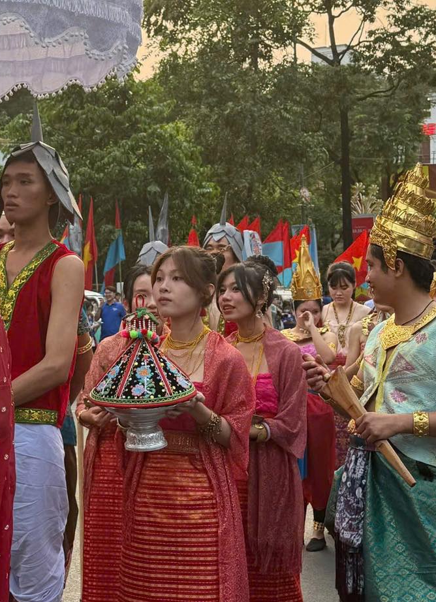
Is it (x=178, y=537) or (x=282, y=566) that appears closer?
(x=178, y=537)

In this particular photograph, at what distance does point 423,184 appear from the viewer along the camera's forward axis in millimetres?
4166

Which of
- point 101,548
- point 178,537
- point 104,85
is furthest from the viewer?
point 104,85

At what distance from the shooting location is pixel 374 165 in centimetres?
3618

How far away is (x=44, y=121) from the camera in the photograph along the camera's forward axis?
96.9 ft

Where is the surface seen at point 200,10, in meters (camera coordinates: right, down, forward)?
(-0.47, -7.63, 30.82)

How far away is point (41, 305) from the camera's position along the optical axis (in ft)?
14.0

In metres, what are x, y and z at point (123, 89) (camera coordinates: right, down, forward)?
(-2.36, -5.27, 29.24)

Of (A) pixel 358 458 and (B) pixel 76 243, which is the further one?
(B) pixel 76 243

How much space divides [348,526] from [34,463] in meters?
1.11

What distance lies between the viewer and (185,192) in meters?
29.5

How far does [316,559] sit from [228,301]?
3.40m

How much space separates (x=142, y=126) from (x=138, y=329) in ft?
84.4

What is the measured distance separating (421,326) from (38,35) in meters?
2.15

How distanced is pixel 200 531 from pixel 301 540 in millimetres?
1102

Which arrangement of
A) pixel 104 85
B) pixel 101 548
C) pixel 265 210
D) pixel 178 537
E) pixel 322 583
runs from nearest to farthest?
1. pixel 178 537
2. pixel 101 548
3. pixel 322 583
4. pixel 104 85
5. pixel 265 210

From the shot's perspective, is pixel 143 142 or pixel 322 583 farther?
pixel 143 142

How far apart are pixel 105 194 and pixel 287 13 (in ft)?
23.1

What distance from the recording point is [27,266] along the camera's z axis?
4.29 meters

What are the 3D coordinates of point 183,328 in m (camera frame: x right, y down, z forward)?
(-0.13, 0.10, 4.28)

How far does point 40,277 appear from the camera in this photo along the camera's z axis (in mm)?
4264

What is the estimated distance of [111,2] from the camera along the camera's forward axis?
520 centimetres

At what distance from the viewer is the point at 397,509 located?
164 inches
